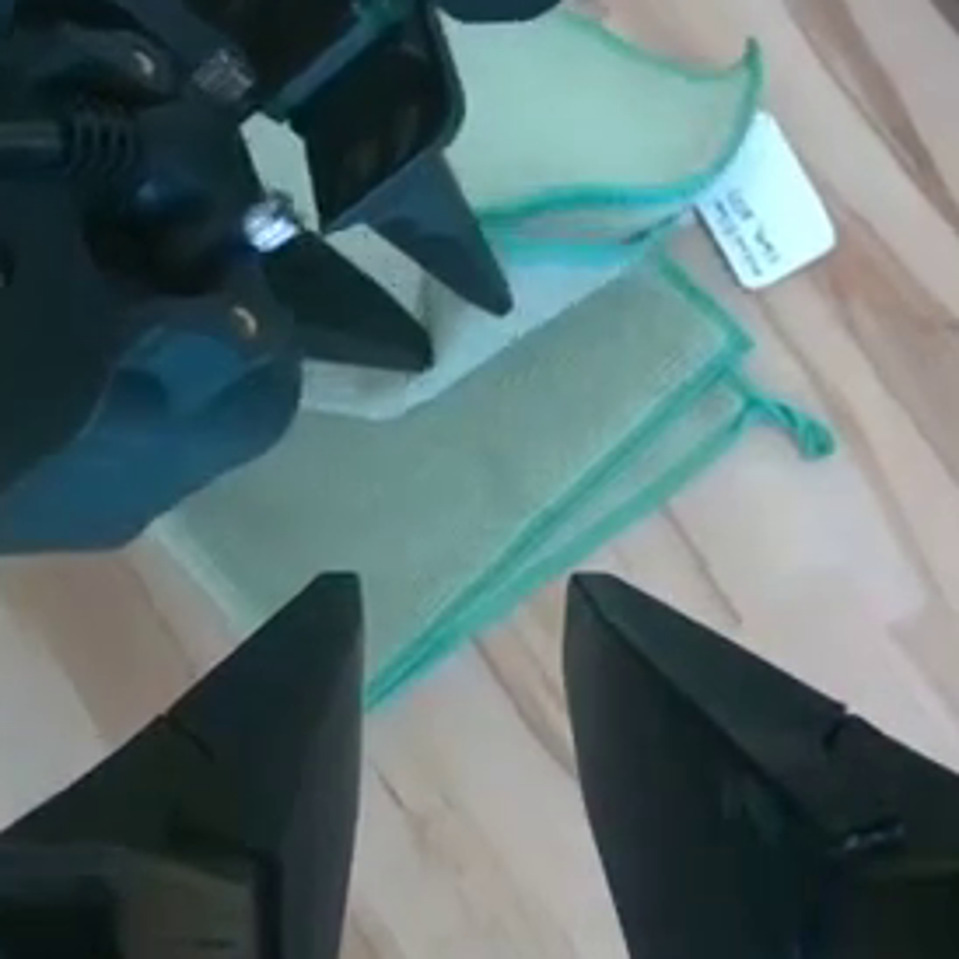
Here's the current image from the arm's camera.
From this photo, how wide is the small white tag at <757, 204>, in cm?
3.5

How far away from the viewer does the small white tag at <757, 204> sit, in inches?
14.1

